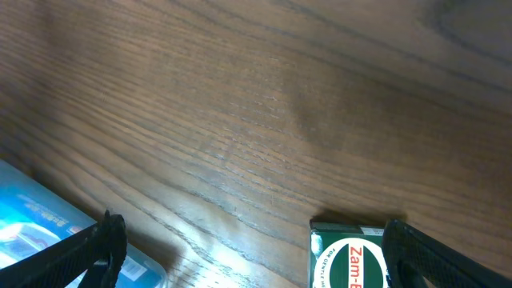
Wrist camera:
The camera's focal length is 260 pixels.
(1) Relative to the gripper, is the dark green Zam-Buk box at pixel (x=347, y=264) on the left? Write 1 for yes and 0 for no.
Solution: 0
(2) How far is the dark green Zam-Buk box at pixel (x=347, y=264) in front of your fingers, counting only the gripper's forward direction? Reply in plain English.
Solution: Counting only the direction the gripper points, the dark green Zam-Buk box at pixel (x=347, y=264) is ahead of the jaw tips by 5.7 centimetres.
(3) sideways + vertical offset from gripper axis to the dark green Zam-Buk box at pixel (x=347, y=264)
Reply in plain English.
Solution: Aligning the claw with the dark green Zam-Buk box at pixel (x=347, y=264) in the gripper's own frame takes 6.5 centimetres to the right and 8.1 centimetres down.
